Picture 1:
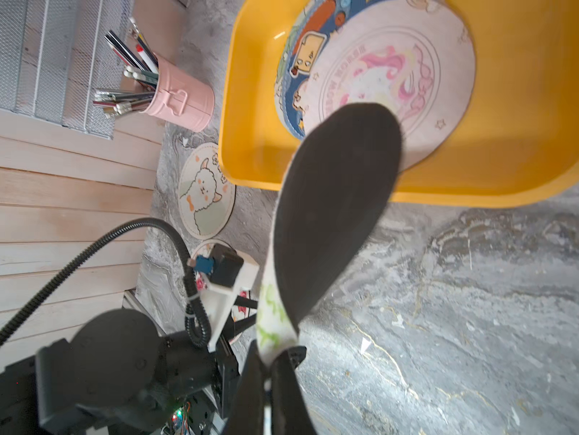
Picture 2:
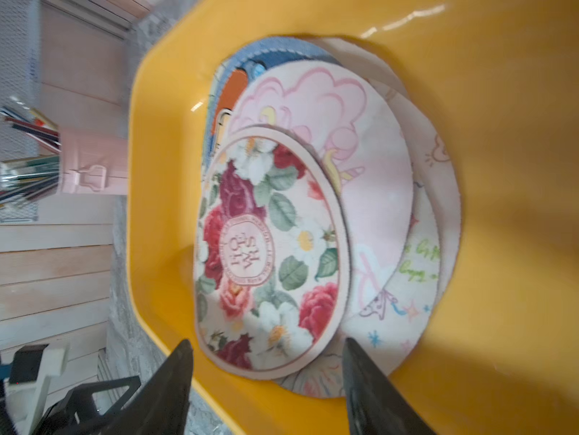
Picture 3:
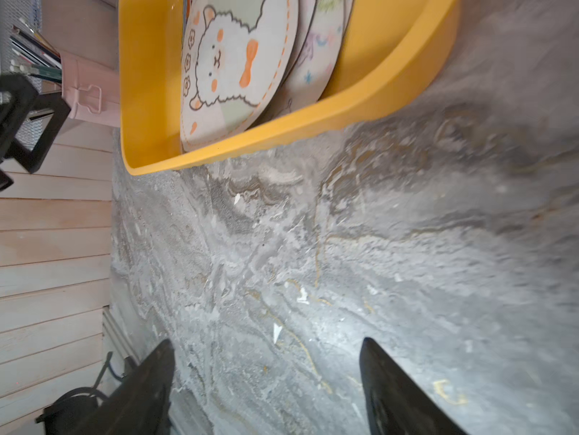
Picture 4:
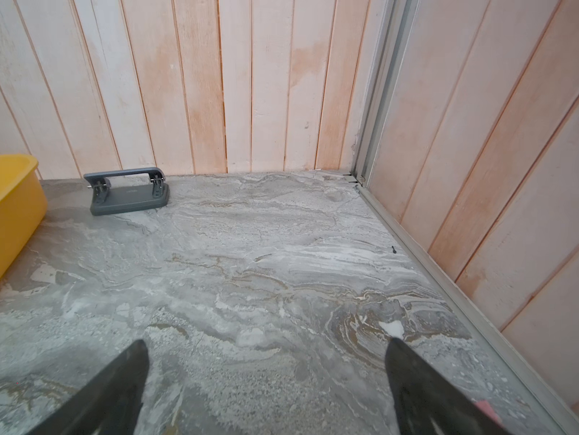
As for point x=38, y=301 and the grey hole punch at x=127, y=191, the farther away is the grey hole punch at x=127, y=191.
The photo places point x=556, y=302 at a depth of 9.4 inches.
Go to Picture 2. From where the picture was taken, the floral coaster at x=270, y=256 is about 7.3 inches away.
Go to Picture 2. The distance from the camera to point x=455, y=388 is 5.3 inches.
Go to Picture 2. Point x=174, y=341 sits 8.2 inches from the camera.
